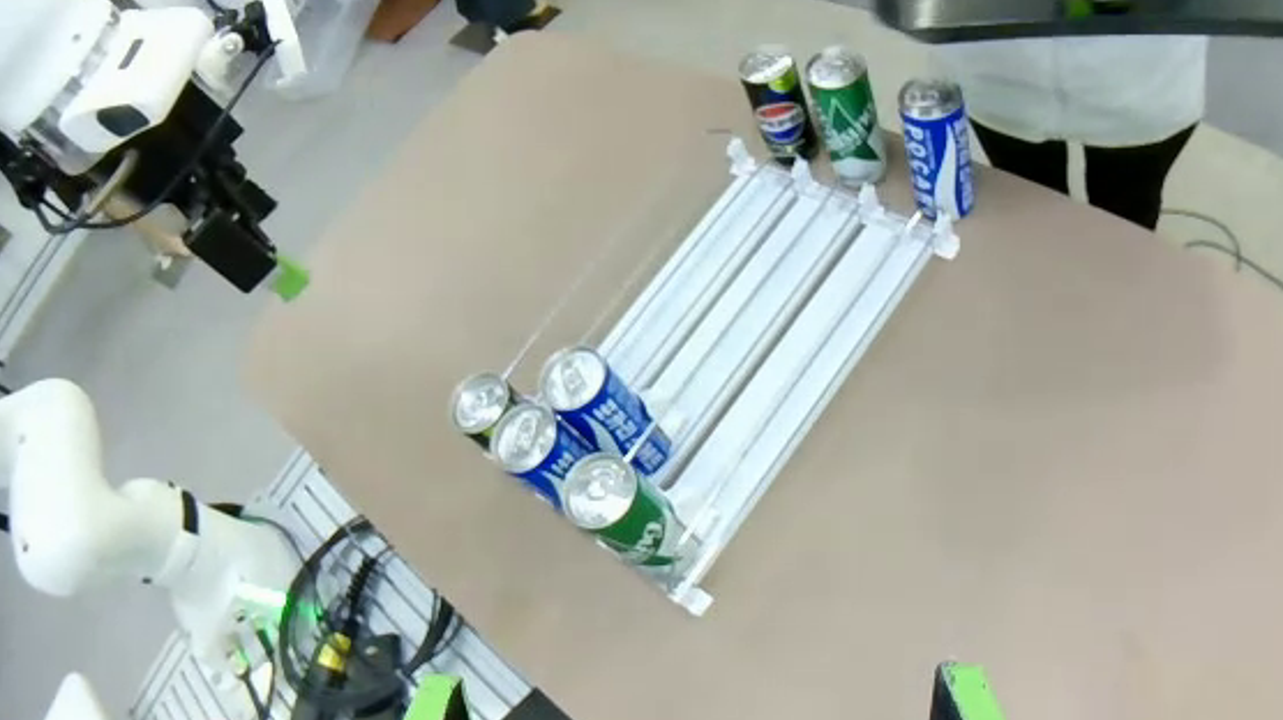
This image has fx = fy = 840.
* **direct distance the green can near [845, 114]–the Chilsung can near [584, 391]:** 32 cm
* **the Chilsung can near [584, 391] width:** 5 cm
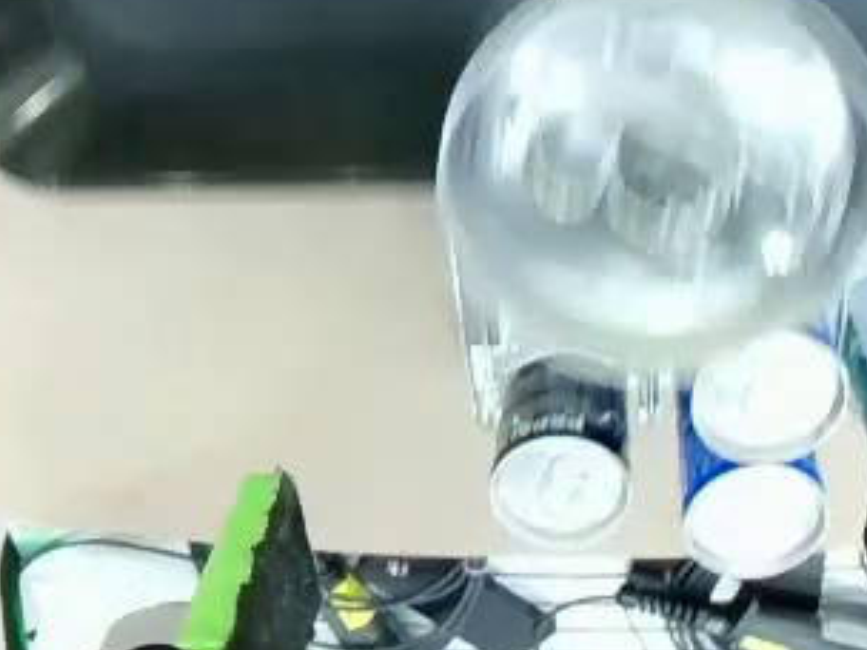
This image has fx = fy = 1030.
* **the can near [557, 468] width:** 5 cm
